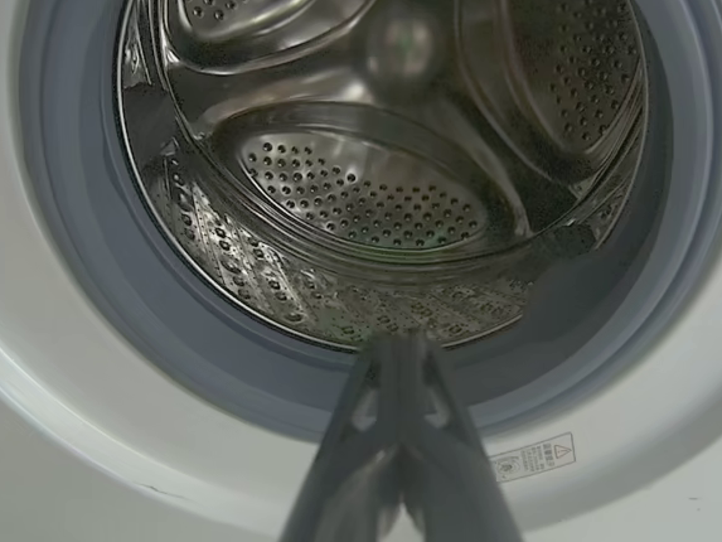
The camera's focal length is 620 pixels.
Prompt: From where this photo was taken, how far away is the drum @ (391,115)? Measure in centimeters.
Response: The camera is 68.1 centimeters from the drum @ (391,115).

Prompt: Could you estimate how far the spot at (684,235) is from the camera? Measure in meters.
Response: 0.296 meters from the camera.

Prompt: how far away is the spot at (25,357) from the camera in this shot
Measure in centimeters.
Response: It's about 38.5 centimeters away.

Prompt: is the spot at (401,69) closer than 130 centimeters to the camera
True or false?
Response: True.

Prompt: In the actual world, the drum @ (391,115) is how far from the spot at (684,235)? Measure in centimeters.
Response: Estimated: 43.2 centimeters.

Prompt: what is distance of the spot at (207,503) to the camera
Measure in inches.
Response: Depth: 16.3 inches.

